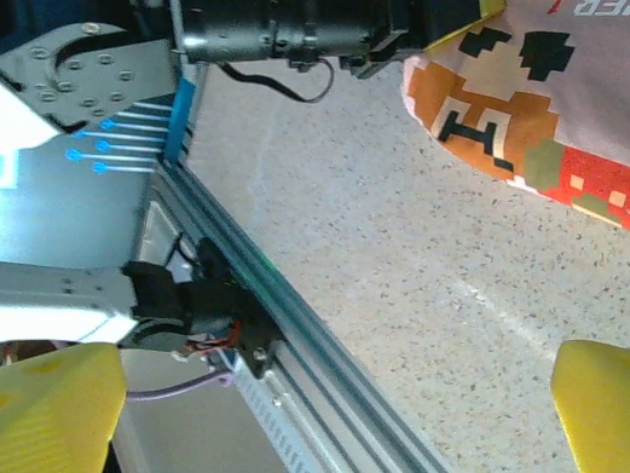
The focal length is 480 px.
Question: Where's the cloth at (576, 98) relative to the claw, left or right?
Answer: Right

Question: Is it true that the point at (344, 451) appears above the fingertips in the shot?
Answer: No

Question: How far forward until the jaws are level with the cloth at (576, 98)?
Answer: Roughly 0.164 m

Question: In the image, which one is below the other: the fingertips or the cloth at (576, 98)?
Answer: The fingertips

